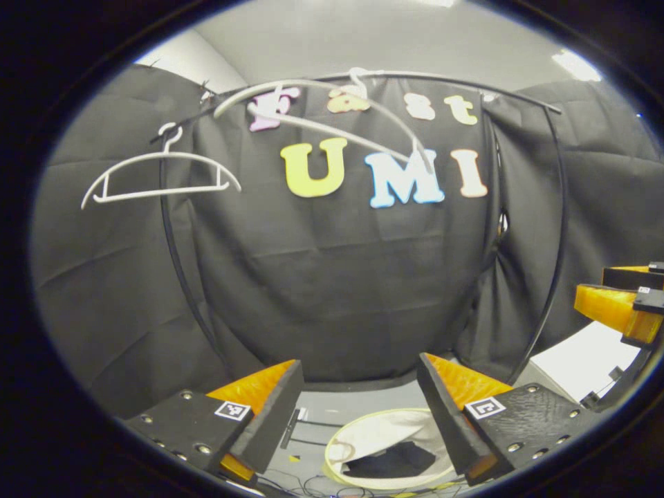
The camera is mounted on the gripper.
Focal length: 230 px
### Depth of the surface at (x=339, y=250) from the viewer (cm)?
102.3 centimeters

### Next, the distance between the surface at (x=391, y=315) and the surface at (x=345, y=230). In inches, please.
20.7 inches

